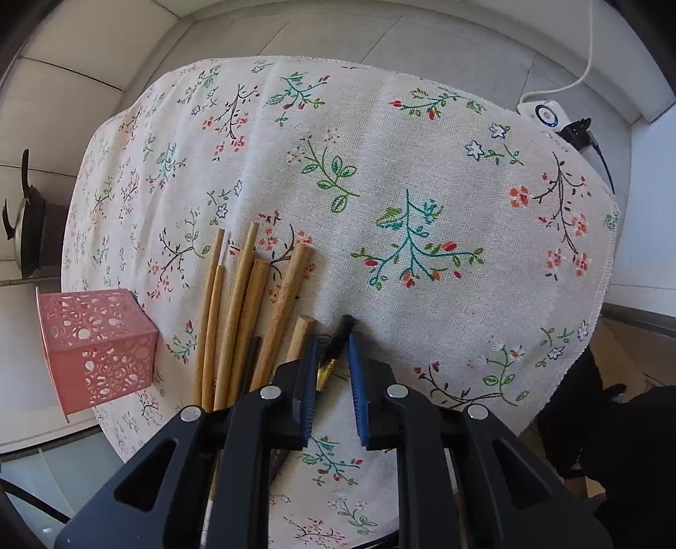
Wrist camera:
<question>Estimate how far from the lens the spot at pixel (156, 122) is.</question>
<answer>17.7 cm, roughly.</answer>
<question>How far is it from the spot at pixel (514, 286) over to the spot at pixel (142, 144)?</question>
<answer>Roughly 31.9 cm in a straight line.</answer>
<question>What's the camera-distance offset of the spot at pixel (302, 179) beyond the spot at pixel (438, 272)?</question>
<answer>by 2.0 cm</answer>
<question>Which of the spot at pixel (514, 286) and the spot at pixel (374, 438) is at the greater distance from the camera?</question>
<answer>The spot at pixel (514, 286) is farther.</answer>
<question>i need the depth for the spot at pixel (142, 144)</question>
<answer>18.4 cm or so.</answer>
